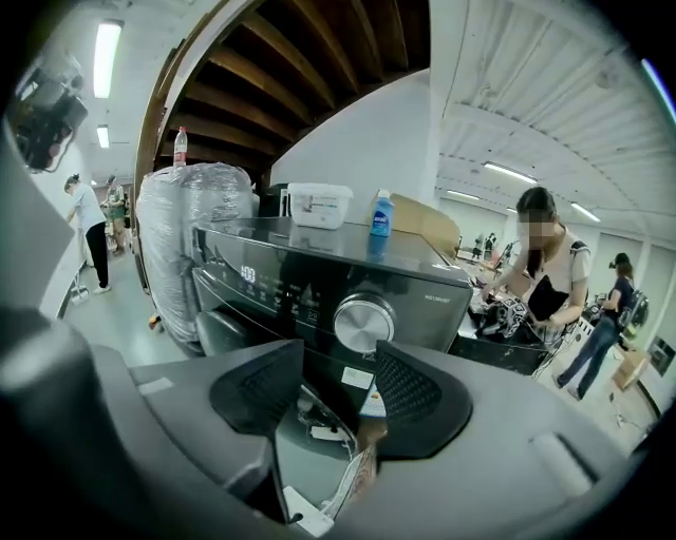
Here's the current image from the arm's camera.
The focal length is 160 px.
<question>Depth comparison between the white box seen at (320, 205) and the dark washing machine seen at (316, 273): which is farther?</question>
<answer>white box</answer>
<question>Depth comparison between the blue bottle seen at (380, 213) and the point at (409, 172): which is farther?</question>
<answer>point at (409, 172)</answer>
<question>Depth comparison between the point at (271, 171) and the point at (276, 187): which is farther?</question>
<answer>point at (271, 171)</answer>
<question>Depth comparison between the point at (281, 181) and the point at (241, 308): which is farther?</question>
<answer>point at (281, 181)</answer>
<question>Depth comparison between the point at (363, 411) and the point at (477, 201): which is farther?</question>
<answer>point at (477, 201)</answer>
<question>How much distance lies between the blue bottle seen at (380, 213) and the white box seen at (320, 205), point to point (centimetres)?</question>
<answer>14.7</answer>
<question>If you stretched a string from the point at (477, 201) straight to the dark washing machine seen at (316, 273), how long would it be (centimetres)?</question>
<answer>638.3</answer>
